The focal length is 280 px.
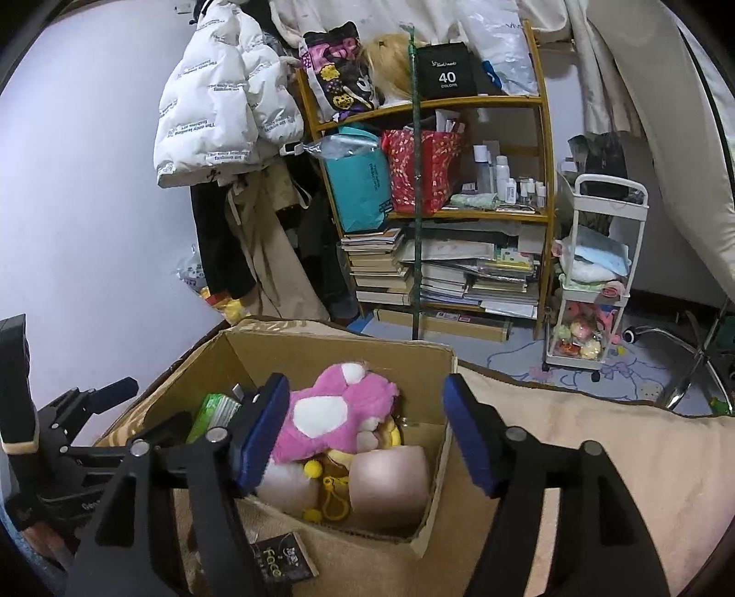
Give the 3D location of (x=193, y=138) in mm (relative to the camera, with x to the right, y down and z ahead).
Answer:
(-427, -411, 518)

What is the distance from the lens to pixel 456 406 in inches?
3.74

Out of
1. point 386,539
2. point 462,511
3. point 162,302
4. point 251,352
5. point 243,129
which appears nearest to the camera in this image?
point 386,539

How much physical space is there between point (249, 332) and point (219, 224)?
762 mm

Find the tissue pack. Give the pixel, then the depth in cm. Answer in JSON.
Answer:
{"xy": [214, 411], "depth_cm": 21.5}

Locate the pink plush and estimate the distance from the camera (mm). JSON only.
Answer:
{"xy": [336, 413], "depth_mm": 208}

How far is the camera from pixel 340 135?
732mm

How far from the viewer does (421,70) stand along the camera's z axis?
550mm

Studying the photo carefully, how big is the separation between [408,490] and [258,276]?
1.011 metres

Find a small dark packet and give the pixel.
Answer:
[283, 558]

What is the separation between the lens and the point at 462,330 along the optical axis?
3.121 feet

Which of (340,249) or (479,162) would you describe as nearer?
(479,162)

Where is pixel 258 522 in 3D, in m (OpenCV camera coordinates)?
(-0.102, 0.207, 0.196)

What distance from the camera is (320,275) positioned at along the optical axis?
1143 millimetres

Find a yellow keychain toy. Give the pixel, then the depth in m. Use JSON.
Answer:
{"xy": [331, 482], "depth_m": 0.213}

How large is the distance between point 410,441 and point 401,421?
24 mm

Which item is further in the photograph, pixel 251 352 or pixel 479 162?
pixel 479 162

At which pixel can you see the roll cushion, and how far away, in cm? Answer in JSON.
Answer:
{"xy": [391, 478], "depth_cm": 15.1}

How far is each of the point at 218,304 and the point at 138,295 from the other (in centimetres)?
36.4

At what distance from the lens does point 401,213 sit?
82.1 cm

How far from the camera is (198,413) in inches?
8.70

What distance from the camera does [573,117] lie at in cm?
58.8
